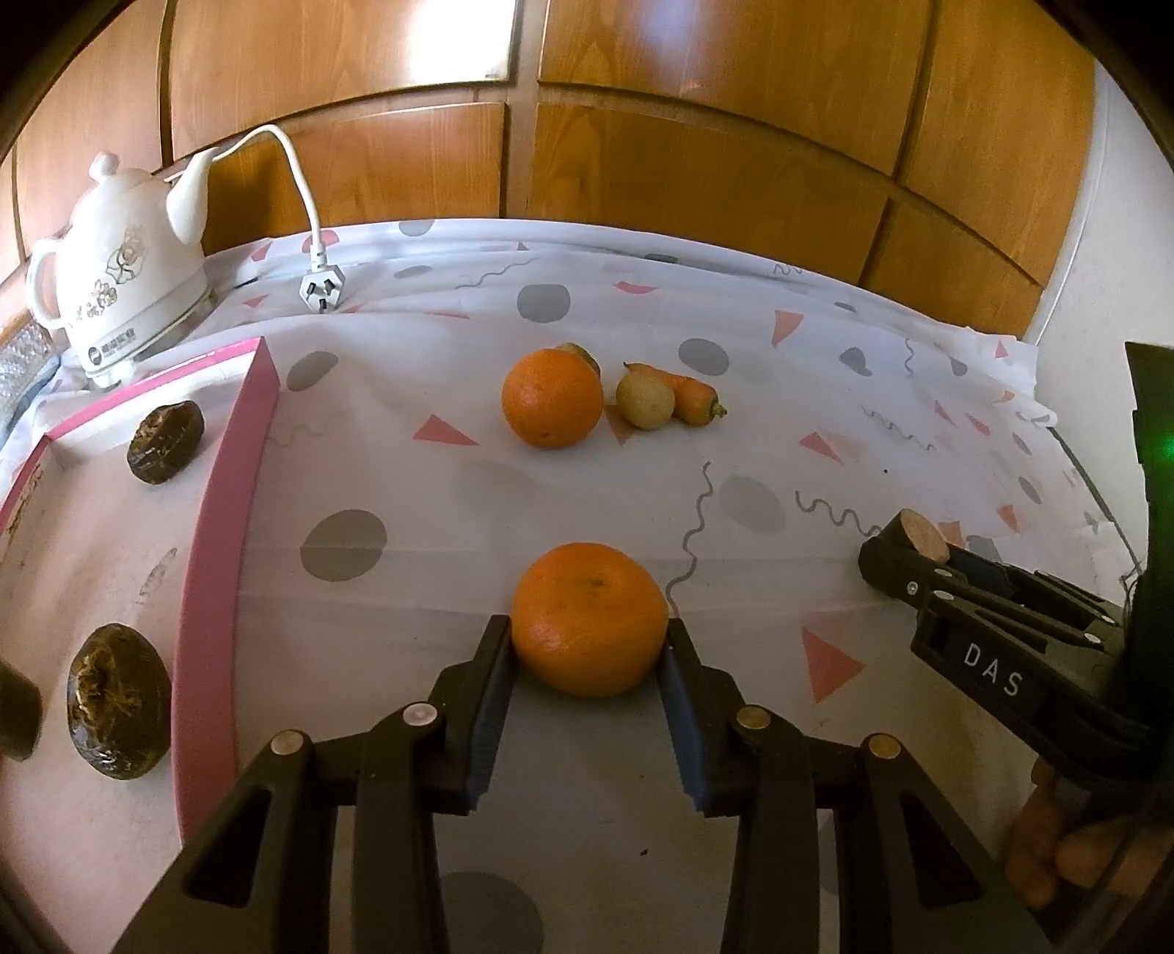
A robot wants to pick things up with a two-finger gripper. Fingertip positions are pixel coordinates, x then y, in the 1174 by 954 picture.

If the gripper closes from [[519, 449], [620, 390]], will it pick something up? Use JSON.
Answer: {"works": false, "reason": "blocked"}

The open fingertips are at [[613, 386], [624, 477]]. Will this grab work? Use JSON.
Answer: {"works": false, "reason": "slips"}

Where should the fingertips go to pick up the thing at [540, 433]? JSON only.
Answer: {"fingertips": [[470, 398], [639, 437]]}

